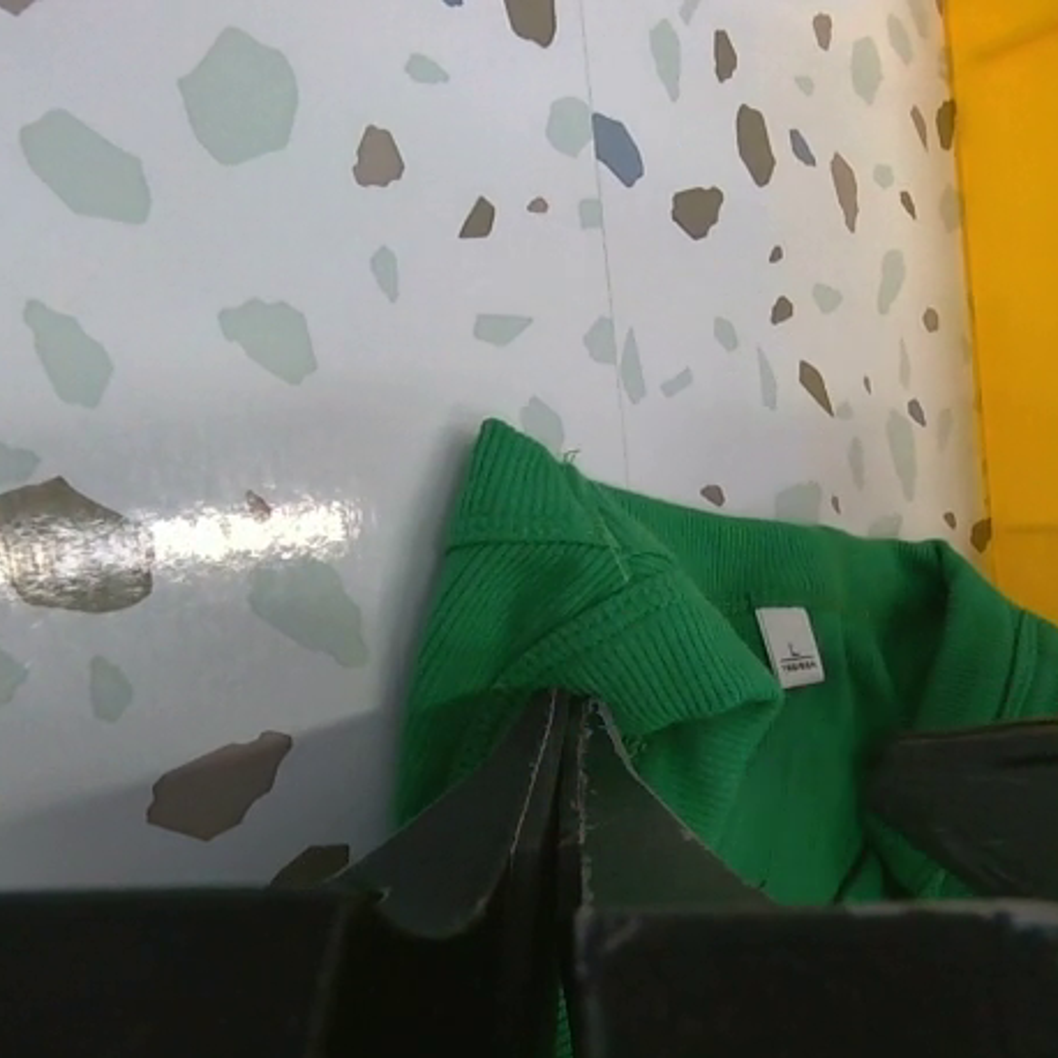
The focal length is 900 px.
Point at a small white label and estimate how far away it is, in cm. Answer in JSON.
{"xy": [791, 641], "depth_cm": 20.1}
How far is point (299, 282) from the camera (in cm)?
13.6
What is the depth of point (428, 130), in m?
0.153
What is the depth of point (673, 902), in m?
0.071
